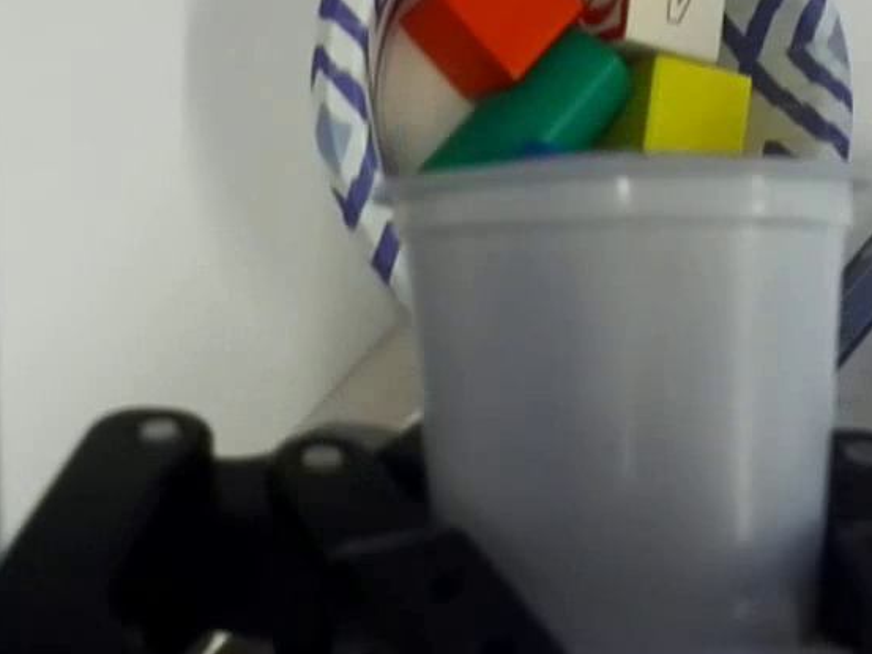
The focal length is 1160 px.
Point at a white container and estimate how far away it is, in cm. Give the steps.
Pixel: (620, 273)
Edge pixels: (426, 408), (833, 408)
Apparent size = 833 − 426 = 407 px
Physical size ≈ 4.2 cm
Distance from the camera = focal length × physical size ÷ apparent size = 1160 × 4.2 ÷ 407 = 12.0 cm
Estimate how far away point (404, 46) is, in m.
0.31
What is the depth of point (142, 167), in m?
0.30
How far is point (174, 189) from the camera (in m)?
0.30
